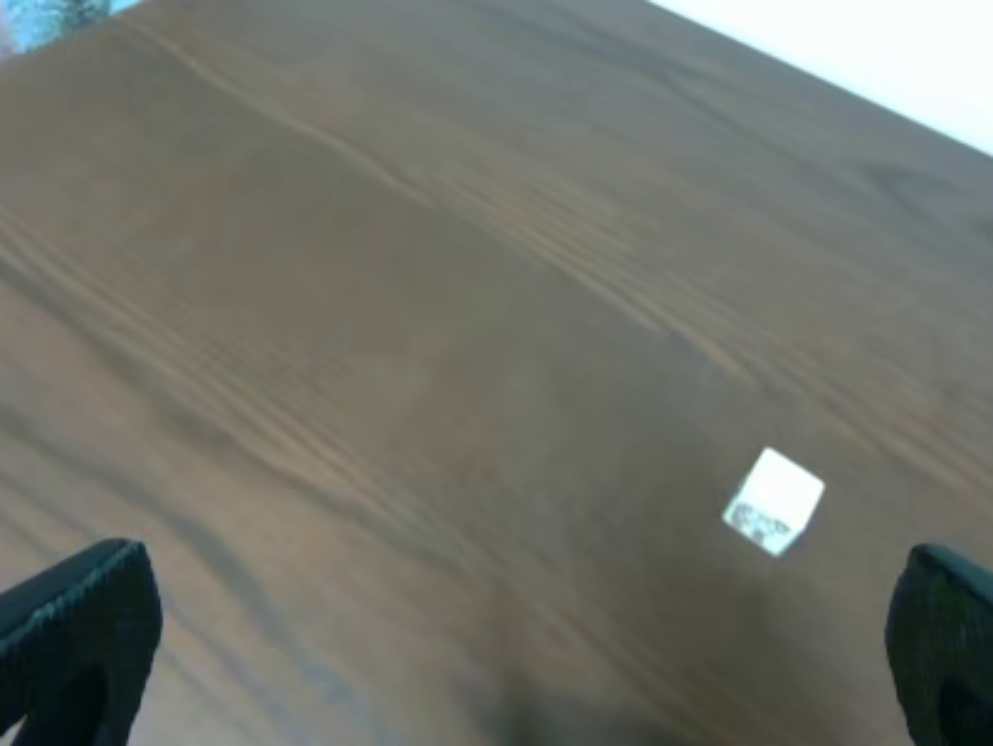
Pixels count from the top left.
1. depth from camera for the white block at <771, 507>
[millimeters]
Approximately 357 mm.
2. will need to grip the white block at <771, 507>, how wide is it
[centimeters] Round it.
Around 3 cm across.
